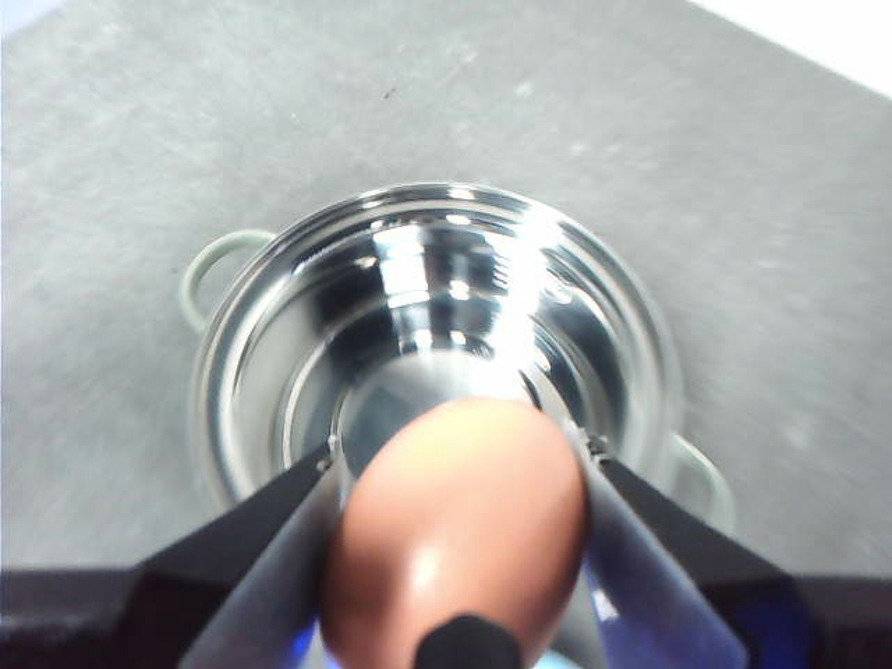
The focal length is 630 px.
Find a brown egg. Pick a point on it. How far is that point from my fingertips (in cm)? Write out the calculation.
Where the fingertips would meet: at (456, 453), depth ≈ 13.4 cm
Brown egg: at (463, 521), depth ≈ 9.4 cm
Forward = object depth − fingertip depth = 9.4 − 13.4 = -4.0 cm
Right of the fingertips ≈ 0.1 cm
Down from the fingertips ≈ 0.2 cm
Straight-line distance = √(forward² + right² + down²) = √((-4.0)² + 0.1² + 0.2²) = 4.0 cm
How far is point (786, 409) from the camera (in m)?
0.44
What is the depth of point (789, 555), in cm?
39.7
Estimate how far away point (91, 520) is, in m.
0.41
